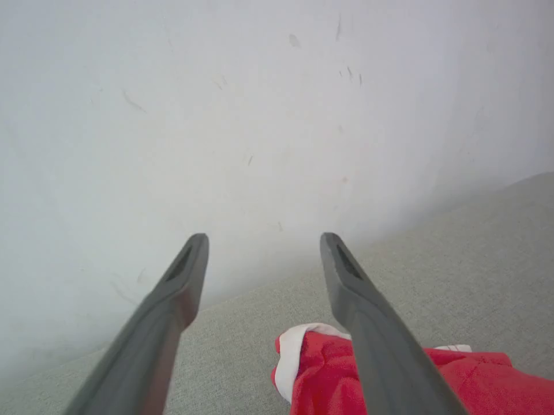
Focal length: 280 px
Check: the point at column 484, row 146 nearer than 0.2 m to camera? Answer: no
From the camera, how far is the point at column 294, row 161? Give it in meters. Answer: Its depth is about 0.421 m.
What distance is there between the point at column 57, row 308 and the point at column 268, row 102? Give it in meters. Answer: Roughly 0.420 m.
Which one is more distant from the lens: the point at column 249, row 26 or the point at column 307, row 81? Answer: That would be the point at column 307, row 81.
How far away from the viewer does the point at column 57, row 308 sit? Give it in meters. Answer: Its depth is about 0.394 m.
I want to know how far the point at column 308, row 146 is from the camera. Give it in meters. Answer: Estimated at 0.419 m.
